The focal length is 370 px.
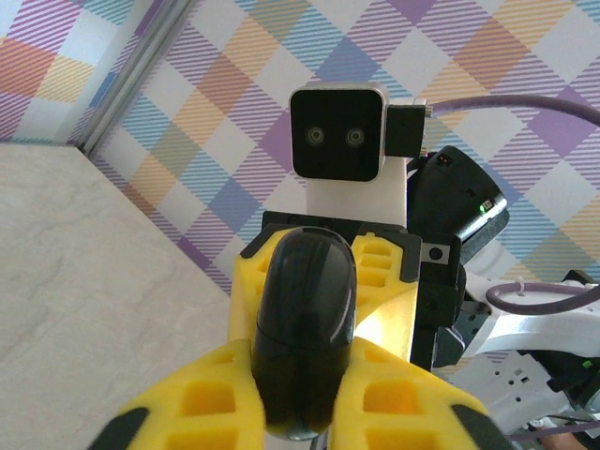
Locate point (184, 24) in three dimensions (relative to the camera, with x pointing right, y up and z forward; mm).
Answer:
(-225, 409, 742)

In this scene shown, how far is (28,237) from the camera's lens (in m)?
0.500

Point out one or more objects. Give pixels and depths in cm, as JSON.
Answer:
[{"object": "charging case", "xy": [305, 319], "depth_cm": 7.0}]

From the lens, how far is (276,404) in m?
0.072

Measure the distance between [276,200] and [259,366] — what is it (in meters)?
0.702

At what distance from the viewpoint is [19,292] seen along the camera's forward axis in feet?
1.409

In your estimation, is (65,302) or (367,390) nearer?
(367,390)

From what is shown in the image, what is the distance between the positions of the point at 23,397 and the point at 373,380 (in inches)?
16.51

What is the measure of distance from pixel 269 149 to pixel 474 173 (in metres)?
0.567

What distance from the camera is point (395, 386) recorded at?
6.8 cm

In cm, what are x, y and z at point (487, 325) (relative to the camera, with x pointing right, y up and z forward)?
(15.2, -7.9, 28.9)

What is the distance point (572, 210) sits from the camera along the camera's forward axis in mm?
652

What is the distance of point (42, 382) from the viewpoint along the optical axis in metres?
0.373

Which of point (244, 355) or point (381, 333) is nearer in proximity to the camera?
point (244, 355)

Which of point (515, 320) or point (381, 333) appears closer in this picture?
point (381, 333)

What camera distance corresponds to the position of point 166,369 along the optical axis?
493 mm

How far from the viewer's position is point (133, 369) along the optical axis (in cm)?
45.8

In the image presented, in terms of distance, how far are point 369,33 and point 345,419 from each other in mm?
739
